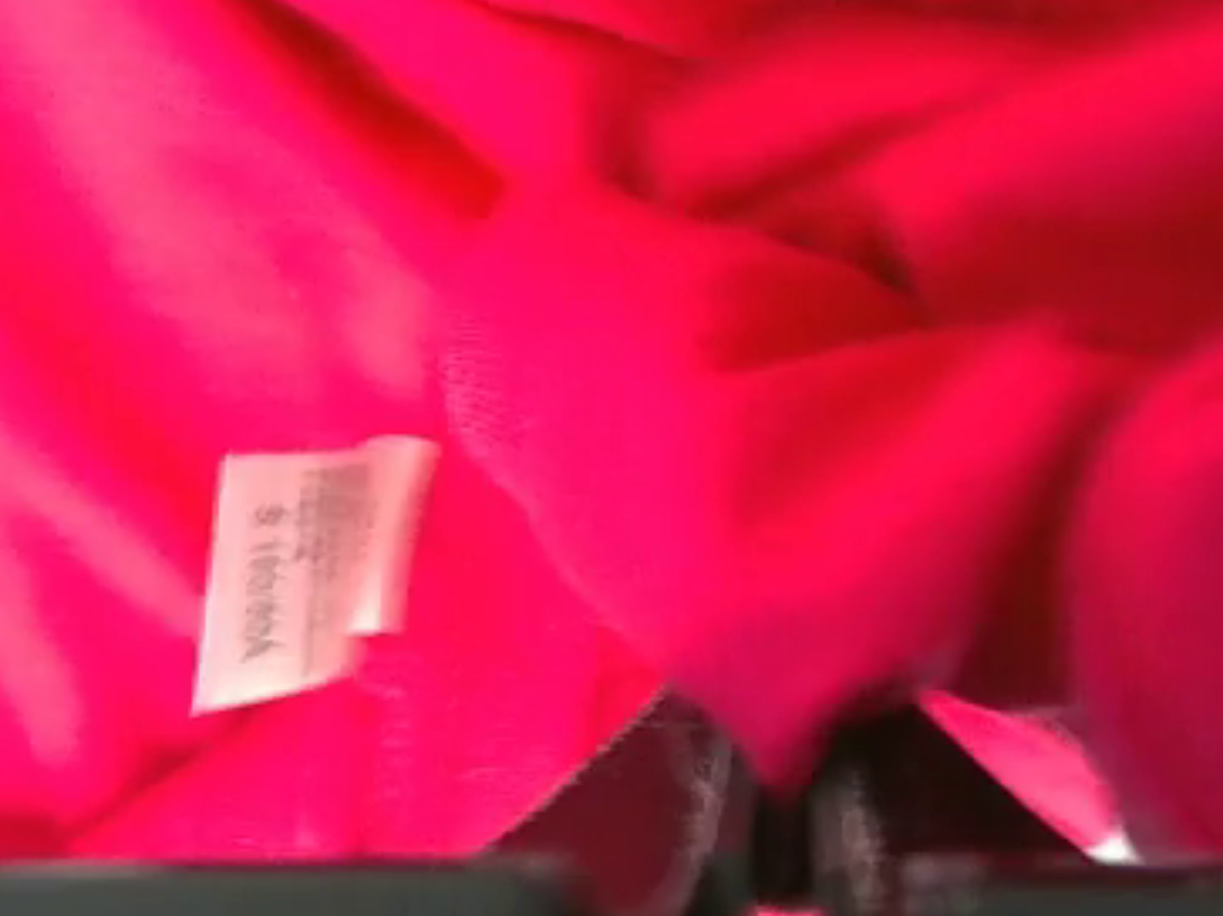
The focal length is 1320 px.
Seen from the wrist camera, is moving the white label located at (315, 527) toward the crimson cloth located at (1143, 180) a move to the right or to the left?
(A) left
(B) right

B

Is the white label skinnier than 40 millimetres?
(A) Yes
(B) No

A

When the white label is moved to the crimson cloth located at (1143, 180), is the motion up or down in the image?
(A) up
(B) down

A

